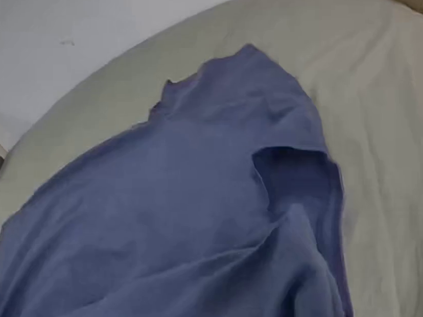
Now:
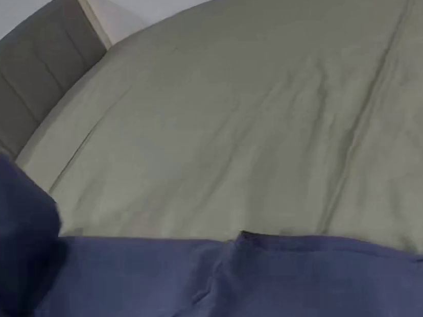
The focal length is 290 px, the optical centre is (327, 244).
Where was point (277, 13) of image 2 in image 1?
[120, 85]
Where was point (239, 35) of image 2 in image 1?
[87, 122]
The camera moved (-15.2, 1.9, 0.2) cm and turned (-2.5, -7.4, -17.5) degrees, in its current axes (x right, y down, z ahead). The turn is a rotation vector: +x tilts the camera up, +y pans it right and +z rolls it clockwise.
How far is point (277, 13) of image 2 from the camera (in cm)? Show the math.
Match in image 1: (120, 85)
Lens distortion: too large to triangulate
Depth: about 48.5 cm
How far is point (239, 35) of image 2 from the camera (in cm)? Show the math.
Match in image 1: (87, 122)
Lens distortion: too large to triangulate
Depth: about 44.8 cm
